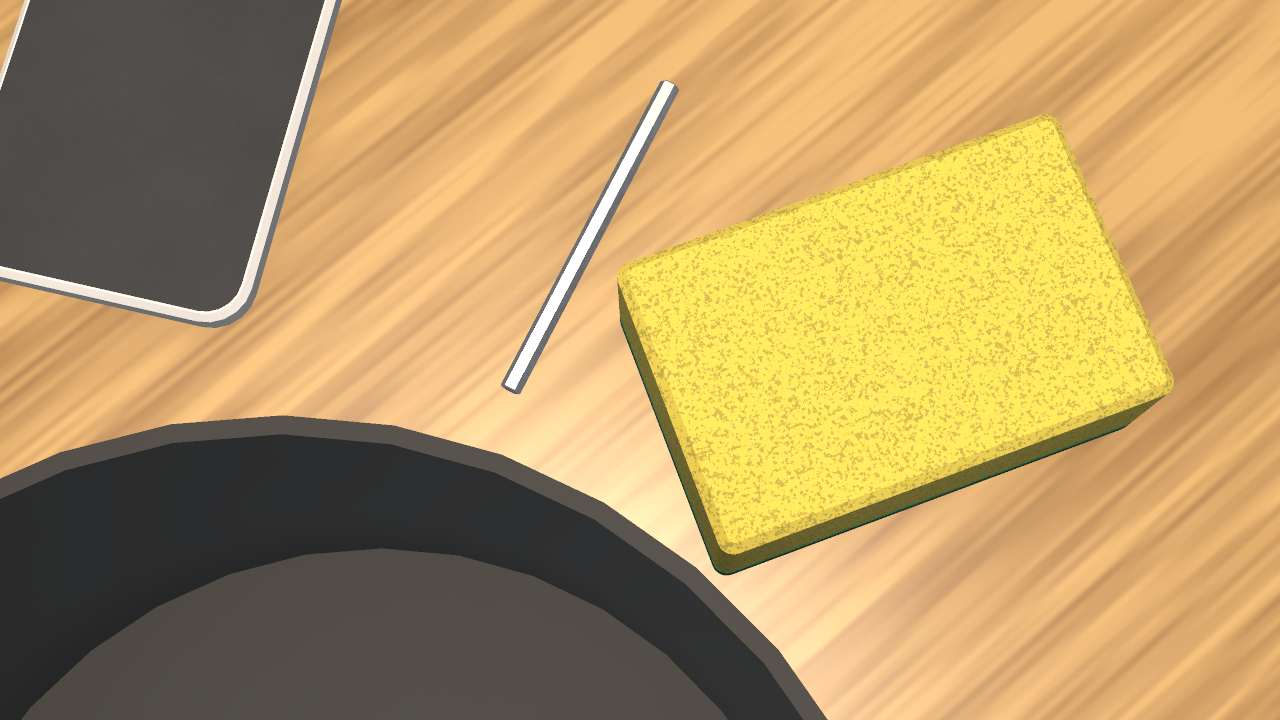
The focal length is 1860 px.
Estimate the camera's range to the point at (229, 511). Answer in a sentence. The point at (229, 511) is at a depth of 34.1 cm.
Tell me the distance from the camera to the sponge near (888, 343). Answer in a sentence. Along the camera's viewing axis, the sponge near (888, 343) is 37.1 cm out.
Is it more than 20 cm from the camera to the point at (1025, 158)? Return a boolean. True
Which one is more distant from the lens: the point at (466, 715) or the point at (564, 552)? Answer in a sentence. Comparing how far the point at (466, 715) and the point at (564, 552) are from the camera, the farther is the point at (466, 715).
